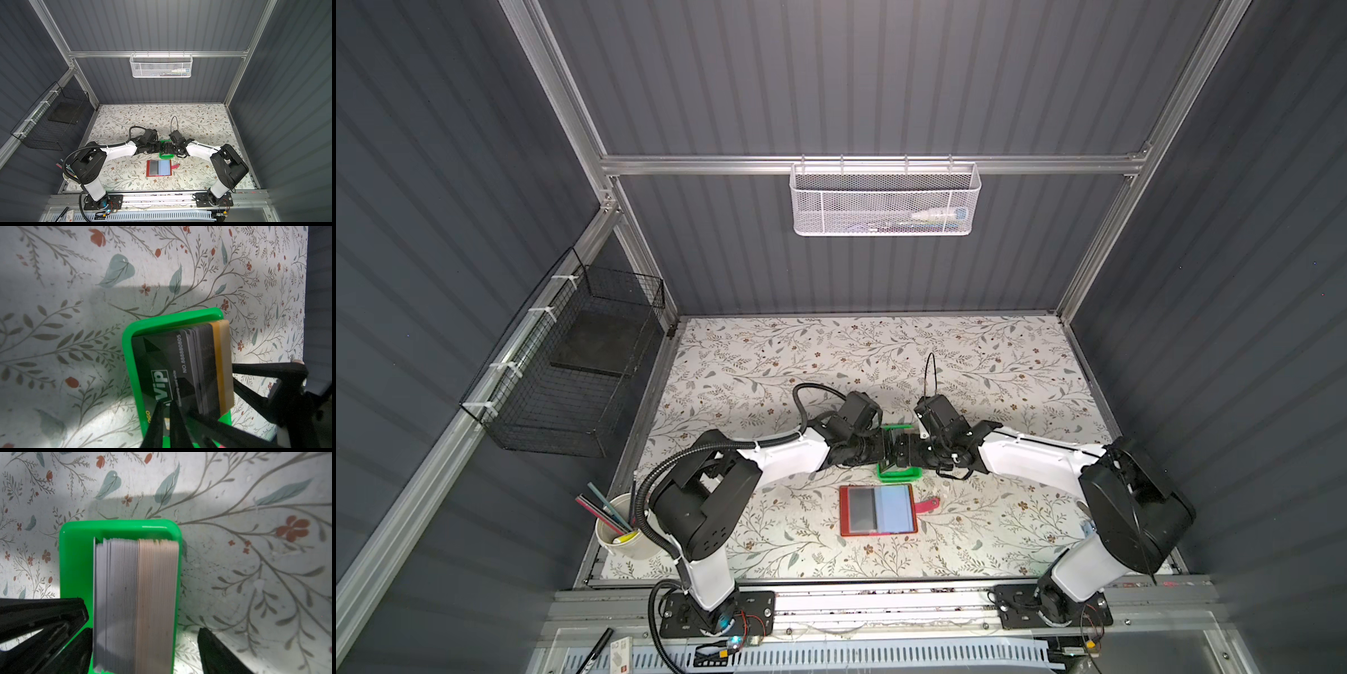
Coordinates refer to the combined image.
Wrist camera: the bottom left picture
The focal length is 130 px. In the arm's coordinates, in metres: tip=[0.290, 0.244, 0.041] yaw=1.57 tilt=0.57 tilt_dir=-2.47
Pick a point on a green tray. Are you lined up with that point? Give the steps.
Green tray: at (75, 559)
Where the gripper would land: (145, 635)
Gap right in the image ≈ -0.060 m
Gap up in the image ≈ 0.051 m
Image right, in the arm's axes = (cos(yaw), sin(yaw)) = (cos(1.57), sin(1.57)) = (0.001, 1.000)
Image up, in the arm's axes = (-sin(yaw), cos(yaw)) = (-1.000, 0.001)
Move = gap right · image right + gap up · image up = -0.060 · (0.001, 1.000) + 0.051 · (-1.000, 0.001) = (-0.051, -0.060) m
New position = tip + move = (0.290, 0.244) + (-0.051, -0.060) = (0.239, 0.184) m
Length of the move = √((-0.051)² + (-0.060)²) = 0.079 m
Lined up (within 0.02 m)? 0.079 ≥ 0.02, so no
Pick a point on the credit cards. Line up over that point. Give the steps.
Credit cards: at (136, 597)
Where the gripper would land: (145, 635)
Gap right in the image ≈ 0.002 m
Gap up in the image ≈ 0.031 m
Image right, in the arm's axes = (cos(yaw), sin(yaw)) = (cos(1.57), sin(1.57)) = (0.001, 1.000)
Image up, in the arm's axes = (-sin(yaw), cos(yaw)) = (-1.000, 0.001)
Move = gap right · image right + gap up · image up = 0.002 · (0.001, 1.000) + 0.031 · (-1.000, 0.001) = (-0.031, 0.002) m
New position = tip + move = (0.290, 0.244) + (-0.031, 0.002) = (0.259, 0.246) m
Length of the move = √((-0.031)² + 0.002²) = 0.031 m
Lined up before the move (within 0.02 m)? 0.031 ≥ 0.02, so no
